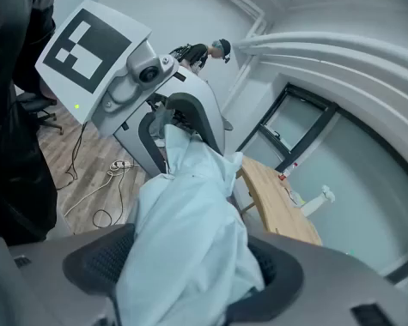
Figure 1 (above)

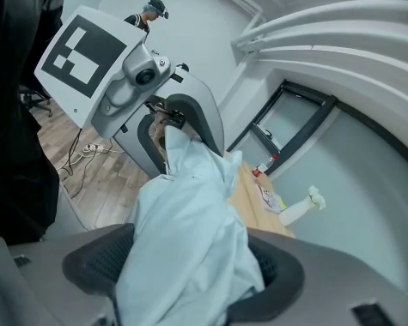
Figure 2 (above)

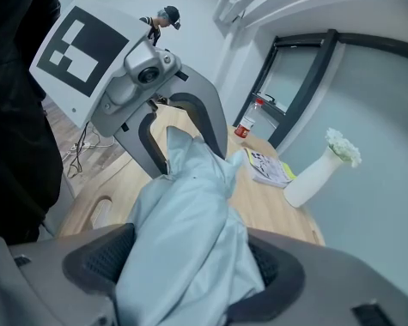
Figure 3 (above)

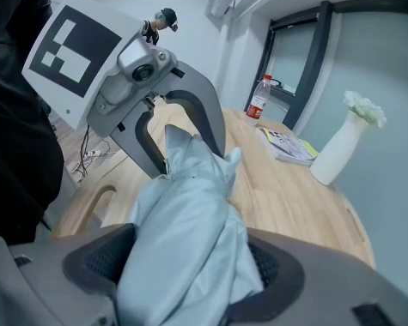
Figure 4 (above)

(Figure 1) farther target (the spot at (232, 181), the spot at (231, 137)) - The spot at (231, 137)
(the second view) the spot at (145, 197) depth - 9.6 cm
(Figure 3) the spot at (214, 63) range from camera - 189.6 cm
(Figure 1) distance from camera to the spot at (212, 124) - 14.6 cm
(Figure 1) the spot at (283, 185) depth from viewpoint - 105.2 cm
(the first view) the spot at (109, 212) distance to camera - 75.5 cm
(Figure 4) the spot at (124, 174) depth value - 20.6 cm
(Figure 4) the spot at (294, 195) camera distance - 27.4 cm
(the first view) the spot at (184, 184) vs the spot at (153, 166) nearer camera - The spot at (184, 184)
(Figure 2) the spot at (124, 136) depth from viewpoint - 11.7 cm
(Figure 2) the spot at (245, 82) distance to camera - 197.5 cm
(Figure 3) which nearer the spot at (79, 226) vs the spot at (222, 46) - The spot at (79, 226)
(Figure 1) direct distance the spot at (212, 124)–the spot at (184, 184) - 8.2 cm
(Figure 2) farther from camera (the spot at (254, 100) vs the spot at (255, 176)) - The spot at (254, 100)
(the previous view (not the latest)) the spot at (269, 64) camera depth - 127.8 cm
